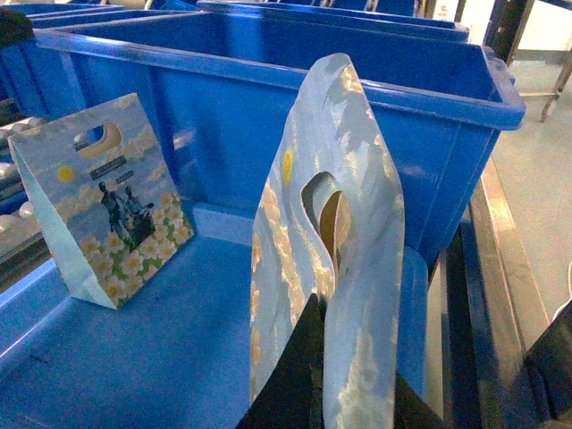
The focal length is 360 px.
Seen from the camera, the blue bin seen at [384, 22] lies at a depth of 22.6in.
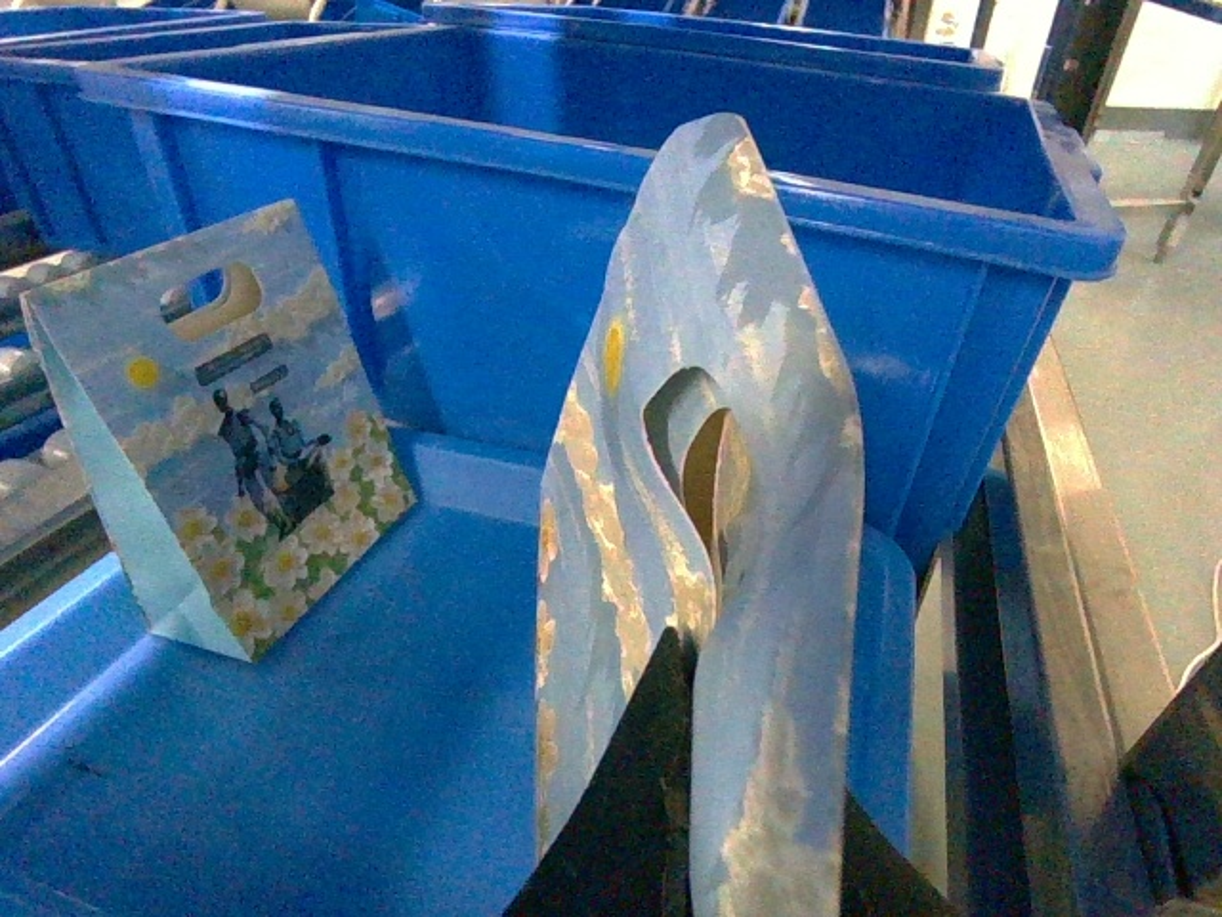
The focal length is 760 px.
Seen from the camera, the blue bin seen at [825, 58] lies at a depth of 22.8in.
